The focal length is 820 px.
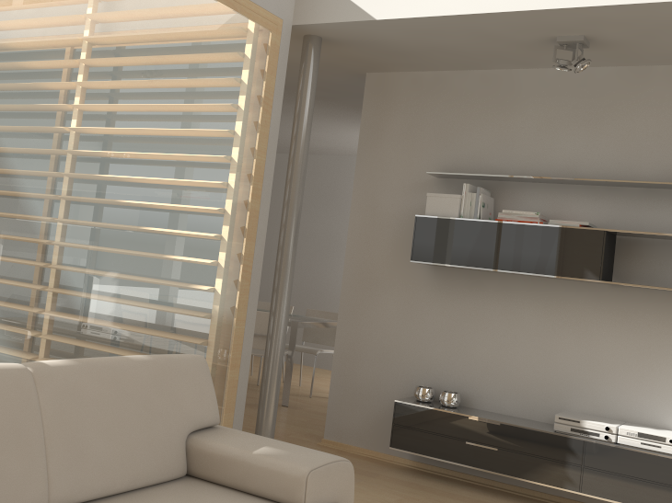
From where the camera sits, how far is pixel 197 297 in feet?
14.5

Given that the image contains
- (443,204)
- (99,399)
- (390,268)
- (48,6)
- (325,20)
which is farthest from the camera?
(390,268)

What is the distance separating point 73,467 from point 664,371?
11.7ft

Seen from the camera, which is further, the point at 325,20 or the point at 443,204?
the point at 443,204

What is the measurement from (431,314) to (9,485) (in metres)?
3.60

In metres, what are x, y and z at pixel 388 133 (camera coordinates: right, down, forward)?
(0.38, -0.84, 5.80)

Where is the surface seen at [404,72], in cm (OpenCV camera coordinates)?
(49, -128, 578)

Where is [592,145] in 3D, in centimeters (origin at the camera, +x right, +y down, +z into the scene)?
(160, -66, 510)

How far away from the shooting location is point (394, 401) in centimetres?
562

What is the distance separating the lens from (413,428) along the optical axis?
5.22 m

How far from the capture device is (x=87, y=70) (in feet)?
11.8

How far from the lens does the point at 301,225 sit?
10.6m

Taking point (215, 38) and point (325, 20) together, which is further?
point (325, 20)

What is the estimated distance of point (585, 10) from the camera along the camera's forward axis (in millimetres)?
4136

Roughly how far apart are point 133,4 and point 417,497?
312 cm

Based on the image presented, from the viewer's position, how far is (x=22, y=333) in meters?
3.42

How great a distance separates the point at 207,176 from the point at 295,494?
2.10 m

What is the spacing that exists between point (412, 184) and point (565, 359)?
5.07ft

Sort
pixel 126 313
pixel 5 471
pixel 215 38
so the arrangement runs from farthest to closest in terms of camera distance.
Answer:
pixel 215 38 > pixel 126 313 > pixel 5 471

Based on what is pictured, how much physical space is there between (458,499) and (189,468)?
7.62 ft

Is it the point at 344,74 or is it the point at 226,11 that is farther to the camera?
the point at 344,74

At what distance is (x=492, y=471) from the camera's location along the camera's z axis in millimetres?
4954

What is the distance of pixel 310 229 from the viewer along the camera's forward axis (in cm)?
1051
